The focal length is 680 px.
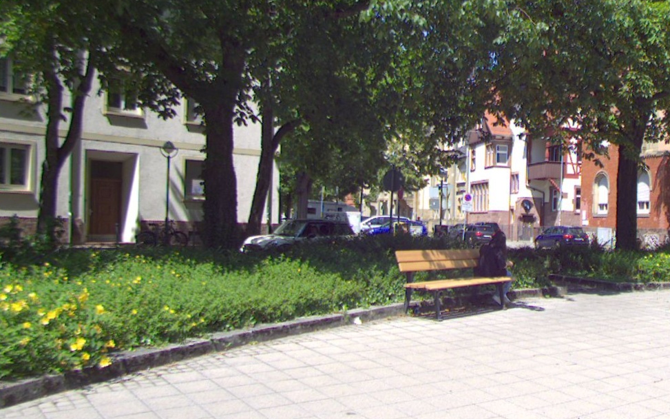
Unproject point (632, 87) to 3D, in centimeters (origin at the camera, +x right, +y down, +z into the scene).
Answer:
(610, -244, 1335)

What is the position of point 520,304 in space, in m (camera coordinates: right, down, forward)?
(2.74, 1.36, 9.82)

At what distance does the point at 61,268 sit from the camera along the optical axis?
8179mm

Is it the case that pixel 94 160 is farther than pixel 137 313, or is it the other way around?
pixel 94 160

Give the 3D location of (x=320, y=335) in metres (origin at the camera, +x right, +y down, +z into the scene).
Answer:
(-0.14, 1.27, 7.27)

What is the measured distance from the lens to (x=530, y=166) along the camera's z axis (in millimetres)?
55639

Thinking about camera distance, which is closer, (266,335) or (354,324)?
(266,335)

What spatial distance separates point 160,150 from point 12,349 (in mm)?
24111

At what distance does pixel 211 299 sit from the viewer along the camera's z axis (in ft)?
23.2

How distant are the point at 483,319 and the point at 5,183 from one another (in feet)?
70.3

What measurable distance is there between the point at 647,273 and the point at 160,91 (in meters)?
9.97

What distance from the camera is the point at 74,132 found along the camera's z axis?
26699 millimetres

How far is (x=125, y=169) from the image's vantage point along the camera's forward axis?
28.2m

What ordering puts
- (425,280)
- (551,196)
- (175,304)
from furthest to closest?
1. (551,196)
2. (425,280)
3. (175,304)

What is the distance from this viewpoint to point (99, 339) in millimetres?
5999

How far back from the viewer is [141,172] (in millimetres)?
28064

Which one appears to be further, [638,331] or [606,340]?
[638,331]

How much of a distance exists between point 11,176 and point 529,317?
22095 mm

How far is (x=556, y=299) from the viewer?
1056cm

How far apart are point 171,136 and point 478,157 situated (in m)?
39.7

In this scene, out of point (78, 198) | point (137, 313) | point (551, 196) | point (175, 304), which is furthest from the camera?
point (551, 196)

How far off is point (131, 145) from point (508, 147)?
129ft

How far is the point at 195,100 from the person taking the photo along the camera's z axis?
39.0 ft
